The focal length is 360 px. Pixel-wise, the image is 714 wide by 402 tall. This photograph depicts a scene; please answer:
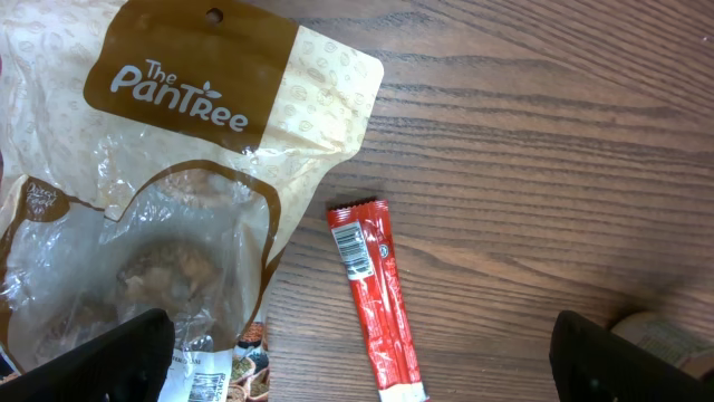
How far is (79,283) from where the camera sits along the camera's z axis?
166 millimetres

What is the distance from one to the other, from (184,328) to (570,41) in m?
0.257

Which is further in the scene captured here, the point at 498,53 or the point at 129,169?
the point at 498,53

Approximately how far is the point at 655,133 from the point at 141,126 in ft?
0.977

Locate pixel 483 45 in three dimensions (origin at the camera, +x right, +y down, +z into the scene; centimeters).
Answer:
(6.8, -8.5, 19.7)

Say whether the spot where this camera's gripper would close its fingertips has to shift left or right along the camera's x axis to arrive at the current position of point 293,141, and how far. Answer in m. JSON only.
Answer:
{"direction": "left", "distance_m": 0.028}

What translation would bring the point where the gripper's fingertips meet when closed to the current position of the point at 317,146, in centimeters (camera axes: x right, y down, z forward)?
(-1.8, -5.9, 7.2)

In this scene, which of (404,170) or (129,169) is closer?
(129,169)

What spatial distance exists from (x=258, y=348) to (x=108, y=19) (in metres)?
0.164

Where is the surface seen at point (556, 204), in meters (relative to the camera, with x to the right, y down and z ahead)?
(0.128, 0.002, 0.234)

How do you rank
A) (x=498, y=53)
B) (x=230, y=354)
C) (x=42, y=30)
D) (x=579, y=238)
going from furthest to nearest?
(x=579, y=238), (x=498, y=53), (x=230, y=354), (x=42, y=30)

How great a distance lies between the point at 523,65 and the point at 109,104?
0.675ft

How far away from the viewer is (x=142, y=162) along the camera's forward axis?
15.1 cm

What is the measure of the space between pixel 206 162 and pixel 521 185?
18.0 centimetres

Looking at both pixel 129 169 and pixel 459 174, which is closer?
pixel 129 169

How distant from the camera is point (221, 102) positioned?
152mm

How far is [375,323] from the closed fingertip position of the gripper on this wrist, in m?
0.127

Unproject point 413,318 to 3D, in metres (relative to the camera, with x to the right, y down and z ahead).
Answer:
(0.036, 0.075, 0.233)

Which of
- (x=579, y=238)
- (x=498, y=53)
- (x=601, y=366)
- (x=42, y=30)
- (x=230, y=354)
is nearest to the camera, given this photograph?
(x=601, y=366)

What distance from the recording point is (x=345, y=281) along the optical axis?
0.705 ft

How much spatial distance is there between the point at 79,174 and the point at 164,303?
66mm

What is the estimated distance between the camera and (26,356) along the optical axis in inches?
6.34

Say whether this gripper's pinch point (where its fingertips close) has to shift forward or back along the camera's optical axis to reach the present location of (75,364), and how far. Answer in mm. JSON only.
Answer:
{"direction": "back", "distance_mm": 31}

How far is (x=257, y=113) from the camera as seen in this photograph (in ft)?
0.512

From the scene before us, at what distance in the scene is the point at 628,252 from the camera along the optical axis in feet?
0.846

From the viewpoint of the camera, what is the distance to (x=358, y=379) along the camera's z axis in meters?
0.236

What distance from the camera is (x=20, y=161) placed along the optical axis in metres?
0.155
